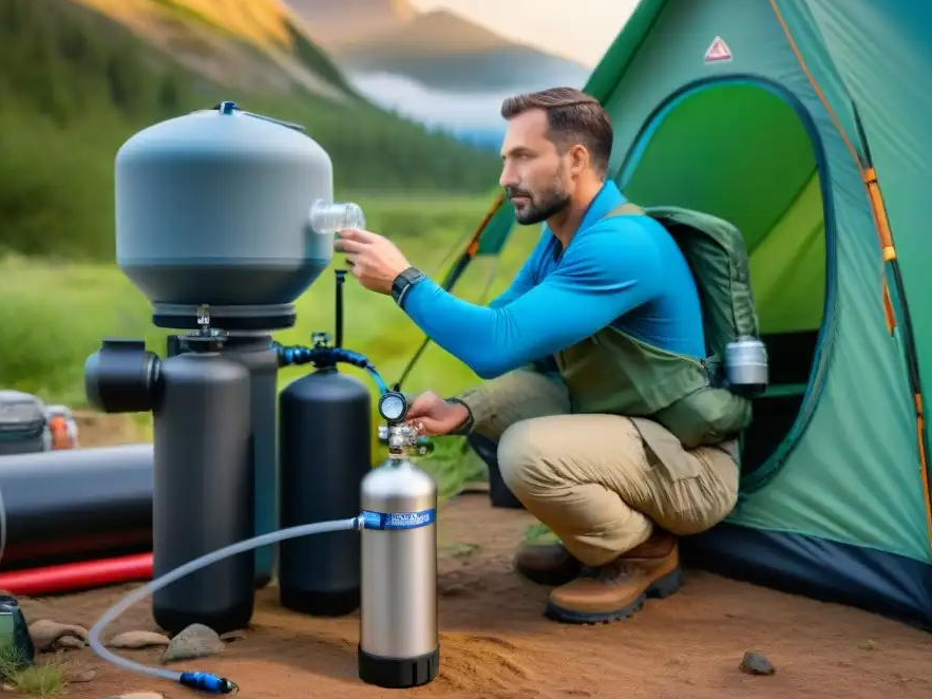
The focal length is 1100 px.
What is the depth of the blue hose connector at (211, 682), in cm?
244.1
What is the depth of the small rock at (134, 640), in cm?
282.0
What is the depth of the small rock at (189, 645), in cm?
270.7
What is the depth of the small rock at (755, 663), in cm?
266.4
